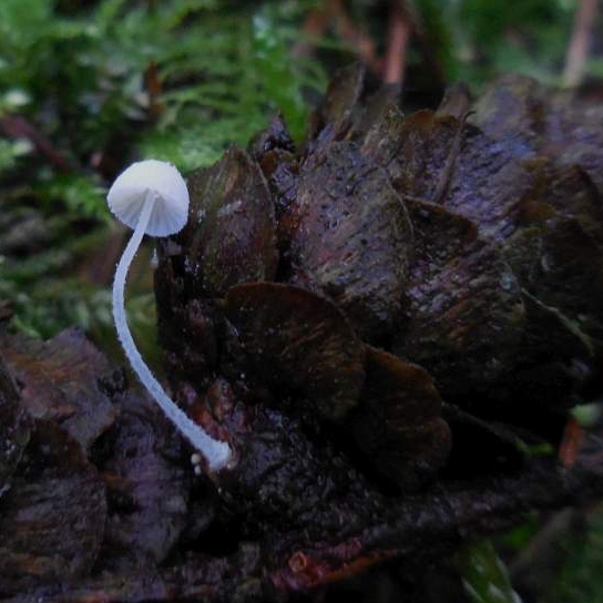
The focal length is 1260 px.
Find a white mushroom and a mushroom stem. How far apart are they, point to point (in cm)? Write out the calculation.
White mushroom: pixel (155, 217), depth ≈ 8.0 cm
Mushroom stem: pixel (141, 368), depth ≈ 7.7 cm
Difference in the image plane ≈ 0.9 cm
Depth difference = 8.0 − 7.7 = 0.3 cm
Distance = √(difference in the image plane² + depth difference²) = √(0.9² + 0.3²) = 0.9 cm
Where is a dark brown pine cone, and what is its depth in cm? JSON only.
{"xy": [418, 271], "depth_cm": 7.8}
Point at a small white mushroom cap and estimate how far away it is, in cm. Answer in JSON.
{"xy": [155, 187], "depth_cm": 7.7}
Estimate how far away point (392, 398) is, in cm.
7.7
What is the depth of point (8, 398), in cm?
7.7
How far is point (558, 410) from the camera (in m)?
0.09
